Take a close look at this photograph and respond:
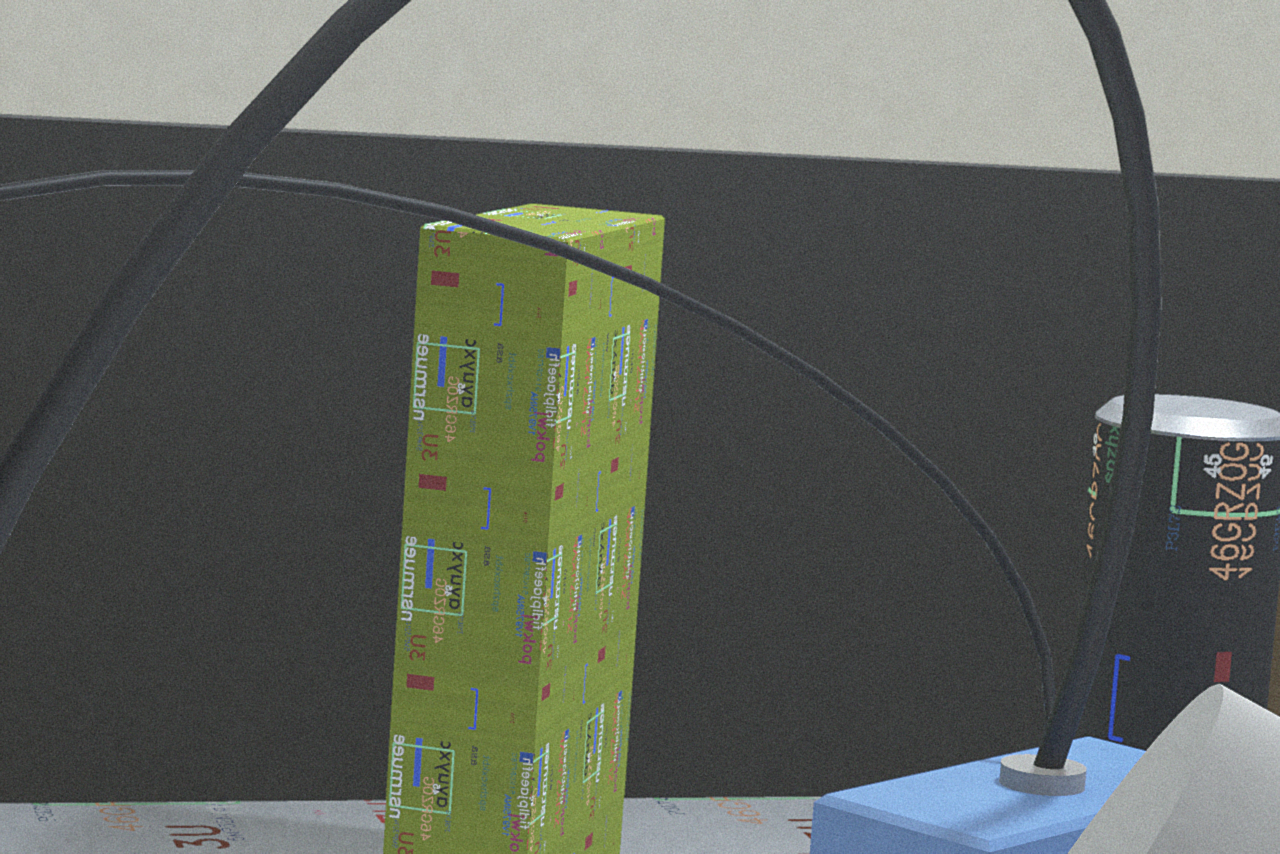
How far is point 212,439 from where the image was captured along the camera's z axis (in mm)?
1306

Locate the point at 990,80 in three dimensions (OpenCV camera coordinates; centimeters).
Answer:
(37.7, -37.2, 366.0)

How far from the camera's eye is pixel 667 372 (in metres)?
1.355

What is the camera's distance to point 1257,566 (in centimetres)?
90.3

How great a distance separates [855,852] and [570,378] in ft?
0.445

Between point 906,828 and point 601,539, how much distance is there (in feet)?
0.444

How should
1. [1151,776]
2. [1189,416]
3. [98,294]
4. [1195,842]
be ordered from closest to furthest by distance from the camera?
[1195,842] < [1151,776] < [1189,416] < [98,294]

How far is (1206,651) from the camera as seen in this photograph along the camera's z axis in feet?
2.956

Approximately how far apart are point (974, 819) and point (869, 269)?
0.610 metres

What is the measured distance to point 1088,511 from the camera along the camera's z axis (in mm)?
921

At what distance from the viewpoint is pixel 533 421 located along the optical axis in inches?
32.45

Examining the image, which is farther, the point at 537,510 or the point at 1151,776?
the point at 537,510

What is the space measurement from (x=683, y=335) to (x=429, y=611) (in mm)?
528

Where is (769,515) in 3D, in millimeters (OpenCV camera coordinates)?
(52, 36, 1377)

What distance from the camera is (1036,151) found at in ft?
12.154

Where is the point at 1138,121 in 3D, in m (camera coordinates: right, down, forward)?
(0.110, -0.067, 0.751)

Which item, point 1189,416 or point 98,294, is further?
point 98,294

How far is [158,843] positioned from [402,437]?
43.0cm

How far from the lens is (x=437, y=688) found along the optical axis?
2.753 feet

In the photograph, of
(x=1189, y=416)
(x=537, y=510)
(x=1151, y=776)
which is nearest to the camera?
(x=1151, y=776)

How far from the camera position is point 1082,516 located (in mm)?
1417

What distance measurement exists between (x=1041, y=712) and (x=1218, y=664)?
52.7 cm
